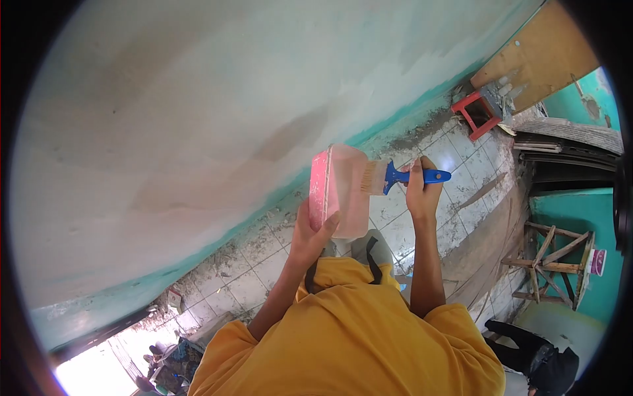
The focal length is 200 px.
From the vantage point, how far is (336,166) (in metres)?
0.463

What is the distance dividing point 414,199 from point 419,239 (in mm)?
85

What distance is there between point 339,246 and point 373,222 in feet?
0.923

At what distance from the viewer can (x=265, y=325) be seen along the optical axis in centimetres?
33.1

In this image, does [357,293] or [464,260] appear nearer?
[357,293]

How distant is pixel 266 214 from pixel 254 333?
1.096 metres

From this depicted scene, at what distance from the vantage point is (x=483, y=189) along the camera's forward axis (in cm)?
127.4

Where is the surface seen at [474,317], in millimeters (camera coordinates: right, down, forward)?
(1466, 1068, 1276)

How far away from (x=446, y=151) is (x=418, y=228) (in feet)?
4.315

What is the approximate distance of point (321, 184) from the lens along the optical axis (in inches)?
15.32

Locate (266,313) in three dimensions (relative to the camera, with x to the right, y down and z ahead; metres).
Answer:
(-0.105, 0.210, 0.344)

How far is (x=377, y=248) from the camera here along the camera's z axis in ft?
2.147

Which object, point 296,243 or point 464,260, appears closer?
point 296,243

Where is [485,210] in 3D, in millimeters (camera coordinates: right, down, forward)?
(1363, 46, 1262)

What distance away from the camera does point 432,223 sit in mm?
331

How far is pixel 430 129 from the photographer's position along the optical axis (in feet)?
4.315

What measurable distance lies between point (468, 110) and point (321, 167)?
176.7cm

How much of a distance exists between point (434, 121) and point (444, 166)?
36.1 cm

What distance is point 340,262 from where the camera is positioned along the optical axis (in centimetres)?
55.0

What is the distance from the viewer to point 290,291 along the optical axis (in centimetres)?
34.7
